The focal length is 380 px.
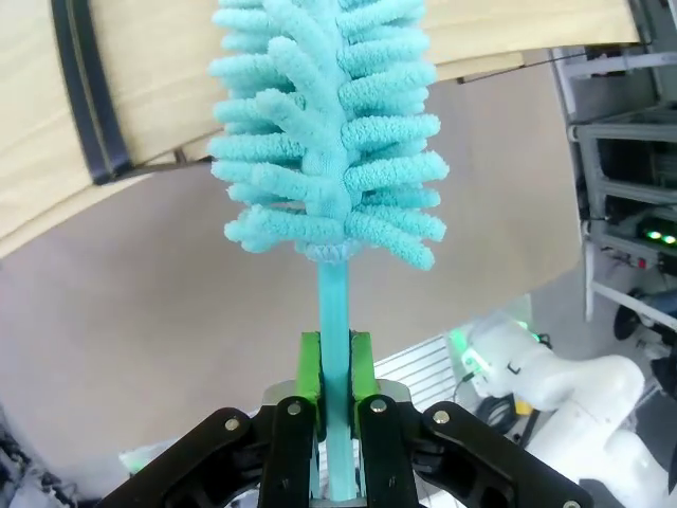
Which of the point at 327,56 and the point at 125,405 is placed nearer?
the point at 327,56

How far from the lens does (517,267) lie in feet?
2.136

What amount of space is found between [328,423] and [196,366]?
0.510 m

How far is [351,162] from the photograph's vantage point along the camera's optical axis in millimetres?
102

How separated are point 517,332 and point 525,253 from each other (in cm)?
20.7

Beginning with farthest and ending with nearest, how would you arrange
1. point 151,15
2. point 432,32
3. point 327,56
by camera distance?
point 432,32 → point 151,15 → point 327,56

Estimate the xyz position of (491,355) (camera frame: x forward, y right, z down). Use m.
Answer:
(0.757, 0.320, 0.201)

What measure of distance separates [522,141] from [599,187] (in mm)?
1289

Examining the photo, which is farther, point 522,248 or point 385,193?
point 522,248

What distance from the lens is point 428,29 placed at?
0.610 feet

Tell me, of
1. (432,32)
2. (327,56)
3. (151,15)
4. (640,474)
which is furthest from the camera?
(640,474)

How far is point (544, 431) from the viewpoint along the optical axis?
0.558 metres

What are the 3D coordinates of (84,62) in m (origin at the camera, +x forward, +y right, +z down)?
(0.138, -0.124, -0.095)

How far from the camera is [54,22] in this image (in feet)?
0.425

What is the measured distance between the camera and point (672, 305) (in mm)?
1426

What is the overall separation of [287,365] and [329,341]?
511mm

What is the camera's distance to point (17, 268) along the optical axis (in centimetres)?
45.7

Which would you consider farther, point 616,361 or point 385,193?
point 616,361

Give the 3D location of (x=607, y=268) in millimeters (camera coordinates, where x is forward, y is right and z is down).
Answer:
(1852, 1545, 48)

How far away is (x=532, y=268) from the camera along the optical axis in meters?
0.660

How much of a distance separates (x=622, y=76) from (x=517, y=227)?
72.39 inches

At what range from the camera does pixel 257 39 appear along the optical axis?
0.097 metres

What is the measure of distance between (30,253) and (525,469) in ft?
2.142
